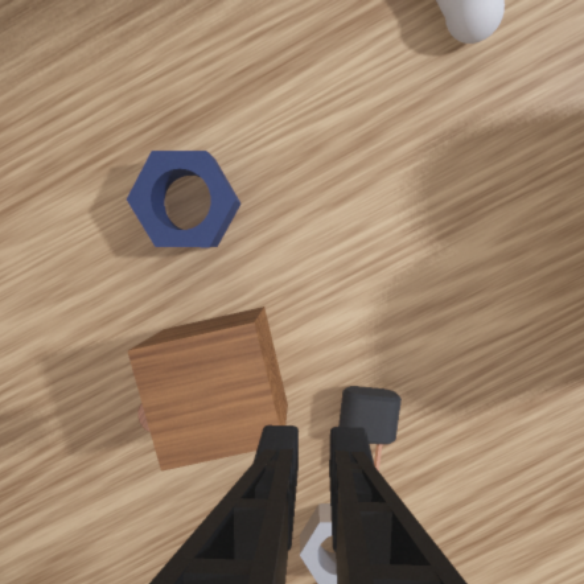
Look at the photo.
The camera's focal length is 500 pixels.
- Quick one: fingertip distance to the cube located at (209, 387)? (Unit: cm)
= 7.2
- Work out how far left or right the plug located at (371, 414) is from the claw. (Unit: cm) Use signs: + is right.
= 2.5
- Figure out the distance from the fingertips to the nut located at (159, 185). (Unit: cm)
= 13.8
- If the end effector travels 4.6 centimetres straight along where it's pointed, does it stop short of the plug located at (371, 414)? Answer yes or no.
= yes
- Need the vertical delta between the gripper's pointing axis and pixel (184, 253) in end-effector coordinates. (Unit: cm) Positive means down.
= -4.6
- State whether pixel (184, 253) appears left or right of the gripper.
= left
